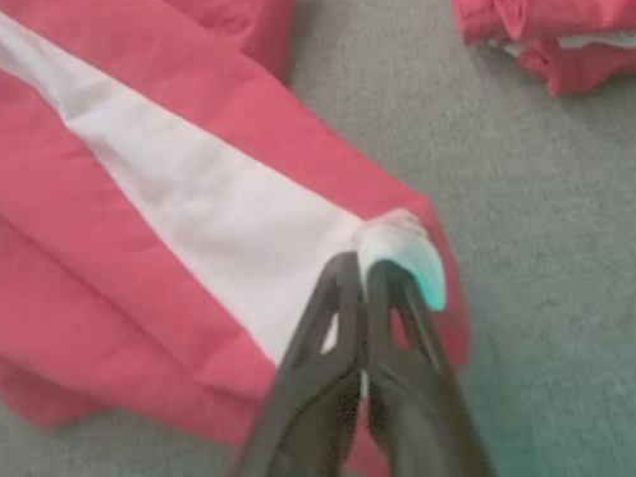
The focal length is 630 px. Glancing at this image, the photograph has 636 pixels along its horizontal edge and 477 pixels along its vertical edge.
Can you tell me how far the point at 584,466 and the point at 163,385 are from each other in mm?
103

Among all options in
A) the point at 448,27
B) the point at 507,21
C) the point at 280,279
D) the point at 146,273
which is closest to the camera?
the point at 280,279

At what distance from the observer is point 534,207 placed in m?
0.18

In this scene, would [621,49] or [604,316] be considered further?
[621,49]

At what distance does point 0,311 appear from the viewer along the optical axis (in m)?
0.19

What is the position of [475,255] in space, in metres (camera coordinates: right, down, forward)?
(0.046, 0.005, 0.182)

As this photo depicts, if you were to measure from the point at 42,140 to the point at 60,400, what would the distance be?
0.08m

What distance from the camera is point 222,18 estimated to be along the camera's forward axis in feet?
0.79

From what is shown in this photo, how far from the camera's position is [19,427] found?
206 mm

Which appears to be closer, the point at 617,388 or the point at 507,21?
the point at 617,388

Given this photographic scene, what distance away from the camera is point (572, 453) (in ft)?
0.49

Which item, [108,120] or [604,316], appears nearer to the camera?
[604,316]

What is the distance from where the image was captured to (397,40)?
0.801 ft

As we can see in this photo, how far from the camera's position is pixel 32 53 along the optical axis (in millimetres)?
217

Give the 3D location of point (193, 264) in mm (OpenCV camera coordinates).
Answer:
(-31, 6, 164)

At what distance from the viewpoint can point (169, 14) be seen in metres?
0.21

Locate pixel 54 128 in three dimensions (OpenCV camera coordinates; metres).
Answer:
(-0.086, -0.036, 0.210)

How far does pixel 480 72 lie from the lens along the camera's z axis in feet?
0.72

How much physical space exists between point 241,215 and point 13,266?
0.09 meters

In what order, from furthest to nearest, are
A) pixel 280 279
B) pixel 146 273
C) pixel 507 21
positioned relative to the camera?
pixel 507 21 > pixel 146 273 > pixel 280 279

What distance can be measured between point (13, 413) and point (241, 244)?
11.1 centimetres

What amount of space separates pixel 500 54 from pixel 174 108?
4.56 inches

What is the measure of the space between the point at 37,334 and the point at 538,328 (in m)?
0.14
